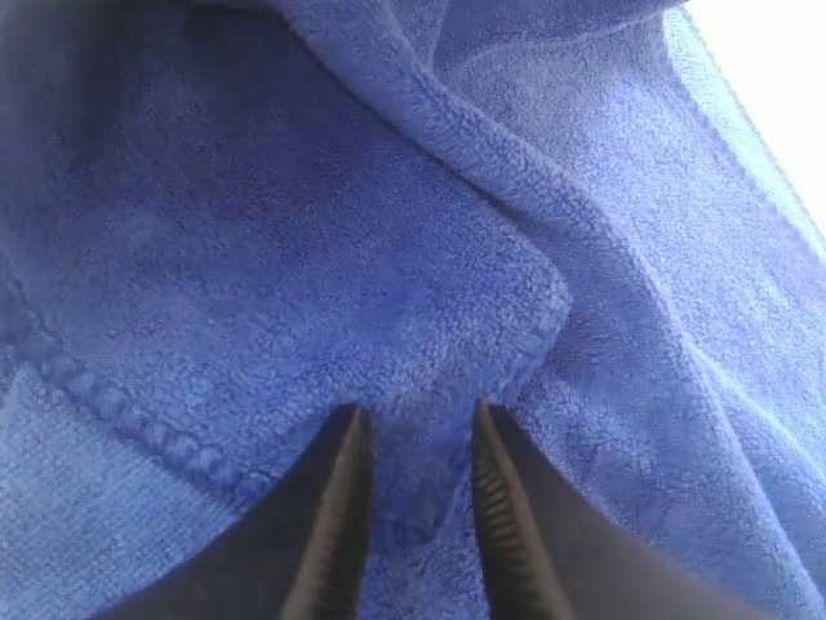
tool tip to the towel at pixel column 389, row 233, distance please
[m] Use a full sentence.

The straight-line distance between the gripper tips and the towel at pixel column 389, row 233 is 0.057 m.

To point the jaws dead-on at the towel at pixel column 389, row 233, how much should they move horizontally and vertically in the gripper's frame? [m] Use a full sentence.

The alignment correction needed for the towel at pixel column 389, row 233 in the end effector's frame is 0.007 m to the left and 0.028 m up.

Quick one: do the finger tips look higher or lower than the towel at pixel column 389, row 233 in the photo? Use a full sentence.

The finger tips are lower in the photo.

